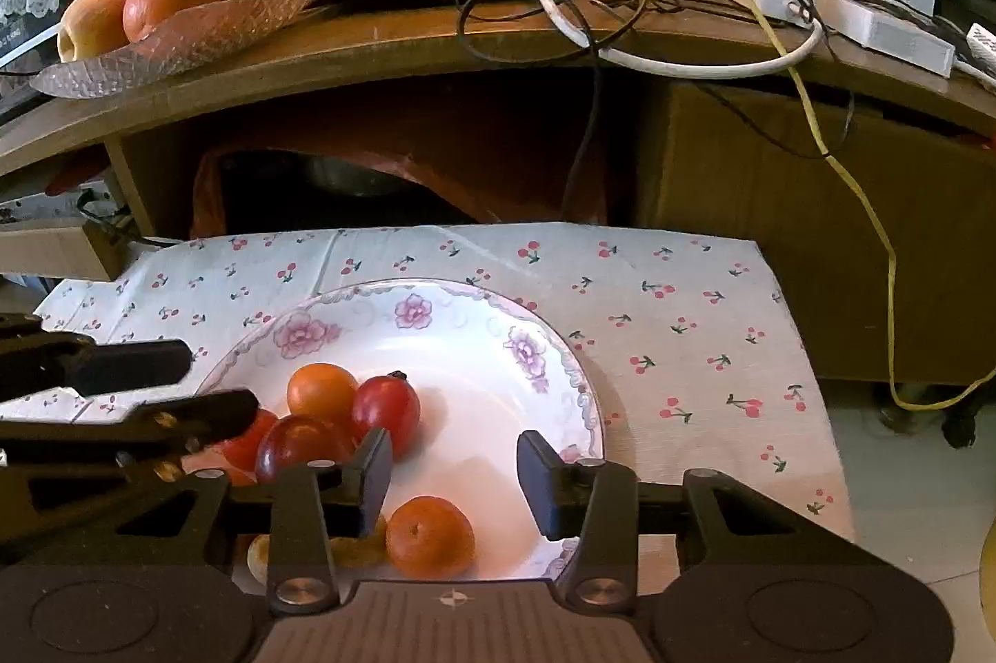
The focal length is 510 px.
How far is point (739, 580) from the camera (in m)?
0.052
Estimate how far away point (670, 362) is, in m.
0.236
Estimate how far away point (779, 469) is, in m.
0.184
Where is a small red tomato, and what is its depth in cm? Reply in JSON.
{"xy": [385, 402], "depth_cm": 20.5}
